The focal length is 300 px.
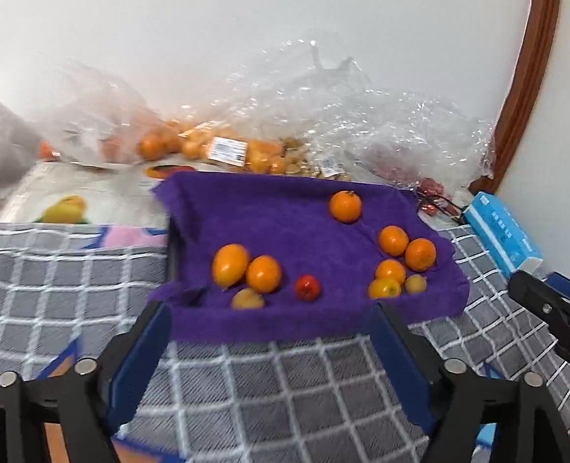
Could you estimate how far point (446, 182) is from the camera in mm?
544

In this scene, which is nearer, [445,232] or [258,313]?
[258,313]

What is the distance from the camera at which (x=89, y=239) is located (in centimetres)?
27.9

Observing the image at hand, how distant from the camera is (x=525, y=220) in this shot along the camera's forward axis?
56.2 cm

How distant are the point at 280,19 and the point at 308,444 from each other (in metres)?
0.550

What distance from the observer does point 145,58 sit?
403 mm

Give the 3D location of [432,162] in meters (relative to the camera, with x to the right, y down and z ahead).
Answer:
(0.295, -0.136, 0.542)

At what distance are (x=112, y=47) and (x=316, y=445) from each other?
1.935 ft

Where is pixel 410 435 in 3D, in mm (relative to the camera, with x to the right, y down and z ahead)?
(106, 170, 194)

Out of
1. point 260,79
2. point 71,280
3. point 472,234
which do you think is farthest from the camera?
point 472,234

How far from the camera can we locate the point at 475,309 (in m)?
0.324

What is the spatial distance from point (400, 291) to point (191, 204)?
0.251 meters

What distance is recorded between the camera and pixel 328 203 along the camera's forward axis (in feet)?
1.384

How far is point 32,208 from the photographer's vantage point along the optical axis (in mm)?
284

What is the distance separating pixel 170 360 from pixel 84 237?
17.4 centimetres

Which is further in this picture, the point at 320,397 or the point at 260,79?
the point at 260,79

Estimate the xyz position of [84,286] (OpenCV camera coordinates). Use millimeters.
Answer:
(-188, 53, 236)

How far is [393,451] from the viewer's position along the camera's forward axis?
181mm

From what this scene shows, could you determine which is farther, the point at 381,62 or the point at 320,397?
the point at 381,62

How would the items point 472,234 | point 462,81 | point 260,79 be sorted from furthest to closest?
point 462,81
point 472,234
point 260,79

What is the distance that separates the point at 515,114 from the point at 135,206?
81.5 centimetres

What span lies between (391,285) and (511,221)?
12.34 inches

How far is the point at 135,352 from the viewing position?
0.249ft
